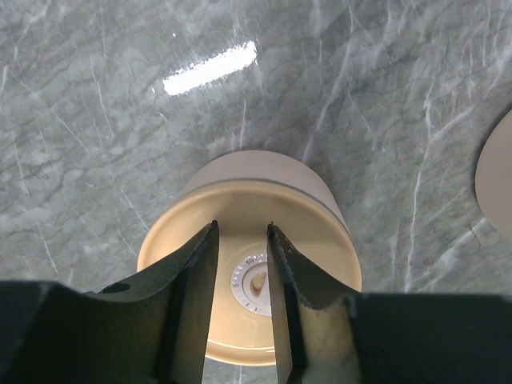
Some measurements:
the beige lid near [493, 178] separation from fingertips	15.3cm
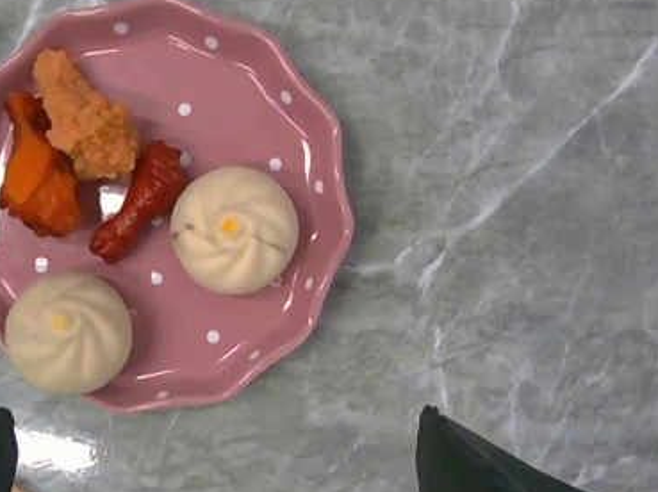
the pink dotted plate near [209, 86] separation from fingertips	23.8cm
